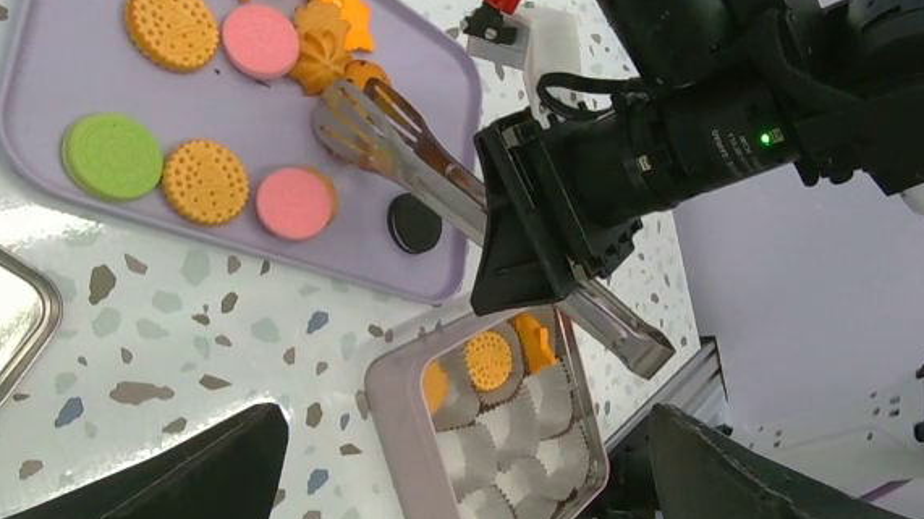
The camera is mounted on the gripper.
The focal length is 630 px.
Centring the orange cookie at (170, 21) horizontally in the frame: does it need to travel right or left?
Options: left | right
right
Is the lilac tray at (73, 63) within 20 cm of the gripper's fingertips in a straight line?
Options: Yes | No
No
